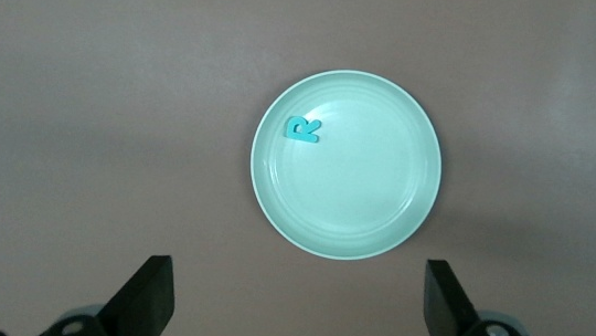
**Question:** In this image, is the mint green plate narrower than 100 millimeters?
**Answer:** No.

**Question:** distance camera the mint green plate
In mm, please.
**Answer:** Approximately 471 millimeters.

